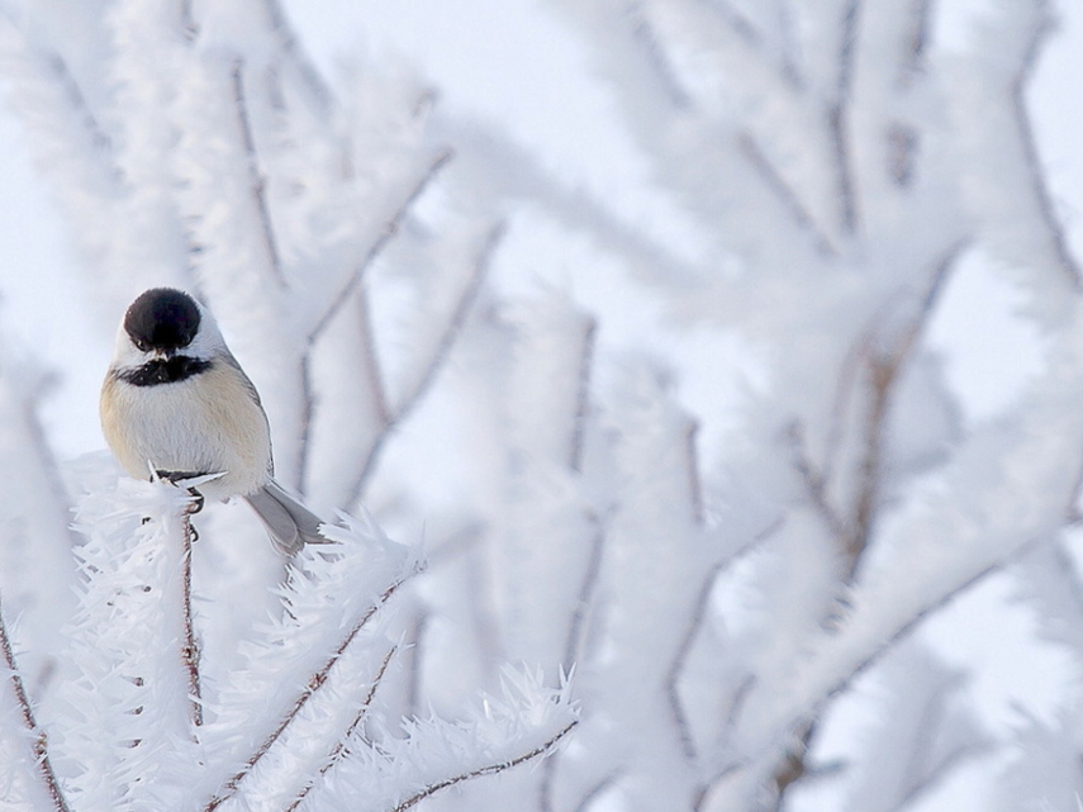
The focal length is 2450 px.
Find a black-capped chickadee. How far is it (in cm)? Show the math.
Pixel: (194, 414)
Edge pixels: (124, 313), (294, 551)
Span in the image = √((294 − 124)² + (551 − 313)²) = 292 px
True span ≈ 12.3 cm
Depth = focal length × true span ÷ span in the image = 2450 × 12.3 ÷ 292 = 103.2 cm
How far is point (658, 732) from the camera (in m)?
1.070
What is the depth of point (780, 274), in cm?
119.7
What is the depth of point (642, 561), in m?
1.076
